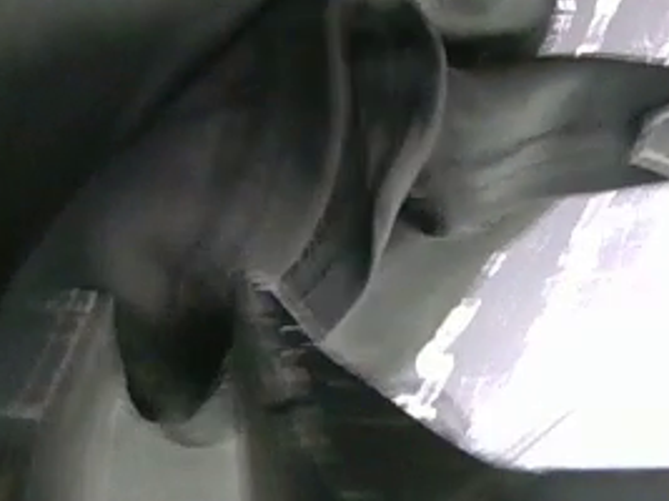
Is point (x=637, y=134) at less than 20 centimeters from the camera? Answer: No
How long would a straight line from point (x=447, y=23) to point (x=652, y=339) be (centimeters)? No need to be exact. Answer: About 66 centimeters
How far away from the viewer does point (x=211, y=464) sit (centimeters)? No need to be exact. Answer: About 32 centimeters
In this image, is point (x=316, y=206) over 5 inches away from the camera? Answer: Yes
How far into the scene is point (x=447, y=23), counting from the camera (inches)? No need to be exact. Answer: About 10 inches
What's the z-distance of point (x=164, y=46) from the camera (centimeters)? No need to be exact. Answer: About 18 centimeters
